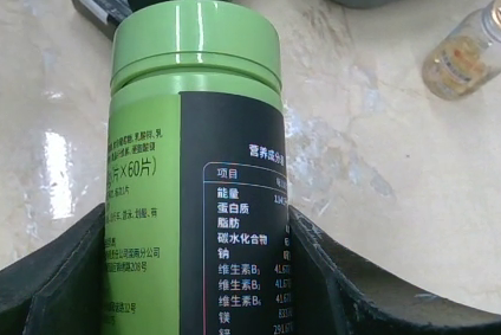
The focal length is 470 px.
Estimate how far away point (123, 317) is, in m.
0.101
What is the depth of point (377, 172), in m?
0.386
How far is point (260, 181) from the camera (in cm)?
10.8
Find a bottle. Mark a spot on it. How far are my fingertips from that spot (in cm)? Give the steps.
Where the fingertips would meet: at (198, 214), depth ≈ 14.9 cm
Bottle: at (197, 304), depth ≈ 9.6 cm
Ahead = object depth − fingertip depth = 9.6 − 14.9 = -5.3 cm
Right of the fingertips ≈ 0.0 cm
Down from the fingertips ≈ 1.2 cm
Total distance = √(ahead² + right² + down²) = √((-5.3)² + 0.0² + 1.2²) = 5.4 cm
